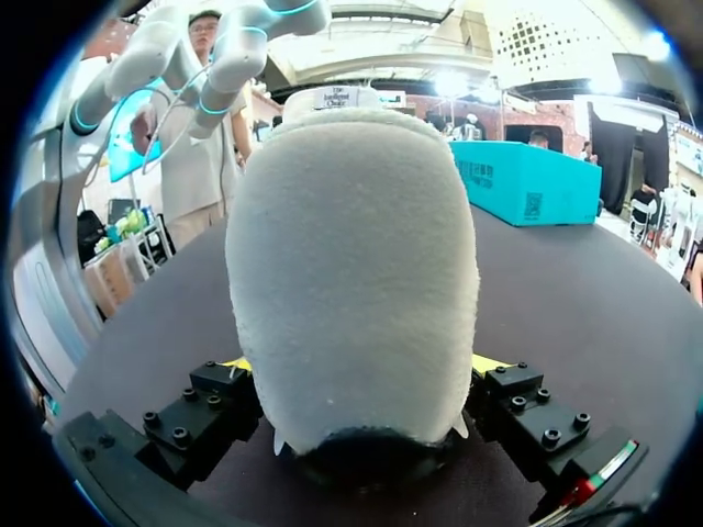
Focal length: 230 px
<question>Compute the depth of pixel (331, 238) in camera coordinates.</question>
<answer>4 centimetres.</answer>
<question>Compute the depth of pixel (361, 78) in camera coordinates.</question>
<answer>452 centimetres.</answer>
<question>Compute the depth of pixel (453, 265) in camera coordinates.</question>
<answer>5 centimetres.</answer>
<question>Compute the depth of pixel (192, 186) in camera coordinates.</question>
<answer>73 centimetres.</answer>
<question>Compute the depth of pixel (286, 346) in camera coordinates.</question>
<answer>5 centimetres.</answer>
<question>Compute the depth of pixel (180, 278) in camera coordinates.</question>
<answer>26 centimetres.</answer>
